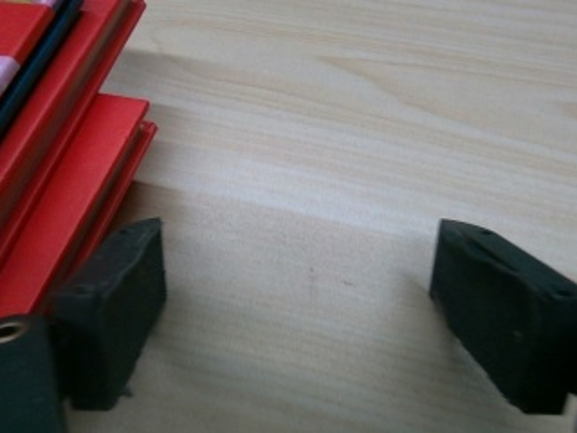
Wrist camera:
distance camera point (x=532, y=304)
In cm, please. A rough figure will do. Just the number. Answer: 6
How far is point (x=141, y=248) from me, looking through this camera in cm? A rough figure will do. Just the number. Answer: 7
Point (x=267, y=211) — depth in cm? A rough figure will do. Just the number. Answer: 11
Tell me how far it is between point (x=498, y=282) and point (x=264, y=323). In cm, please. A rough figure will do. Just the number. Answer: 5
